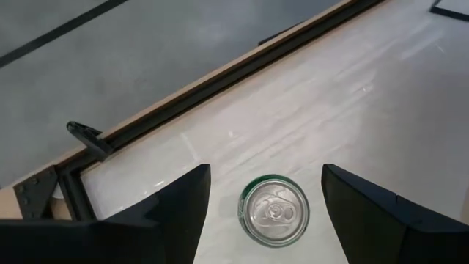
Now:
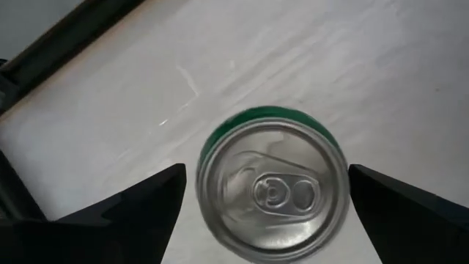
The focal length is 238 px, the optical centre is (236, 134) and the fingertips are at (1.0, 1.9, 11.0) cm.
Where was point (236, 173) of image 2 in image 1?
[260, 202]
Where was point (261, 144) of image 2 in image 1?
[272, 191]
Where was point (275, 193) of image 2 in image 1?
[277, 211]
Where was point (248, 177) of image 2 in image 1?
[265, 204]
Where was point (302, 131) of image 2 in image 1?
[288, 186]
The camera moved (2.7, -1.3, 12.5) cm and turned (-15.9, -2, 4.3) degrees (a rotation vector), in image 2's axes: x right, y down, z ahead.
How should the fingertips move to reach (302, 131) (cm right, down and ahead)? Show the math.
Match in image 1: (288, 186)
Lens distortion: small, but the shift is too small to rely on once the turn is undone
Depth ≈ 9.1 cm
Right of the camera = (x - centre x) * depth / focal length = (302 - 236) * 9.1 / 238 = 2.5 cm
Down from the camera = (y - centre y) * depth / focal length = (131 - 134) * 9.1 / 238 = -0.1 cm
Offset = (right, down, depth) - fingertips = (2.5, -0.1, 9.1) - (1.0, 1.9, 11.0) = (1.5, -2.0, -1.9) cm
Is that point where the fingertips would close? no
